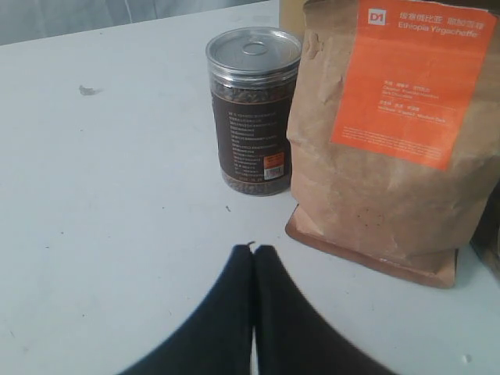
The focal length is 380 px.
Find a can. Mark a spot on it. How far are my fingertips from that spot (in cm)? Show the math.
Where the fingertips would meet: at (254, 272), depth ≈ 12.0 cm
Can: at (254, 109), depth ≈ 27.1 cm
Forward = object depth − fingertip depth = 27.1 − 12.0 = 15.1 cm
Right of the fingertips ≈ 0.2 cm
Down from the fingertips ≈ -7.4 cm
Total distance = √(forward² + right² + down²) = √(15.1² + 0.2² + (-7.4)²) = 16.8 cm
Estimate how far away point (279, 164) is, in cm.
30.8
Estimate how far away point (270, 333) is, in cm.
7.2
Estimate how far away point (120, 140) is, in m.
0.406
